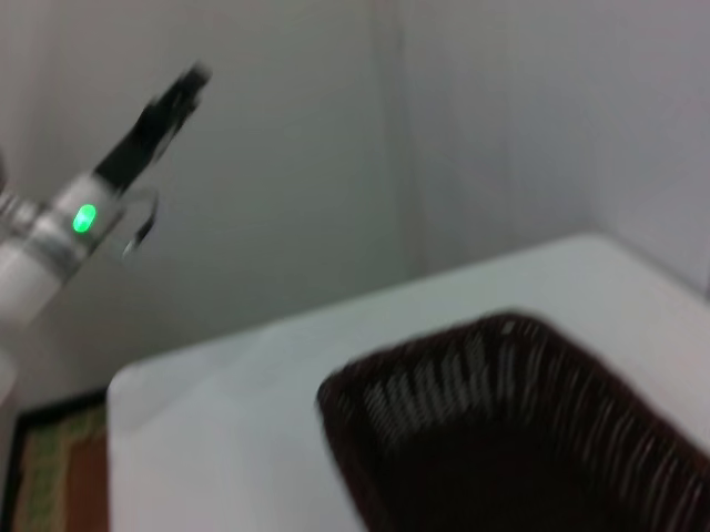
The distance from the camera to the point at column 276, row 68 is 1011 millimetres.
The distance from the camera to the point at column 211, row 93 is 1004 millimetres.
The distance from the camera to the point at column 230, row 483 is 539 millimetres.
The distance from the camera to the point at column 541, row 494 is 495 millimetres.
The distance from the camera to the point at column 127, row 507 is 532 millimetres.
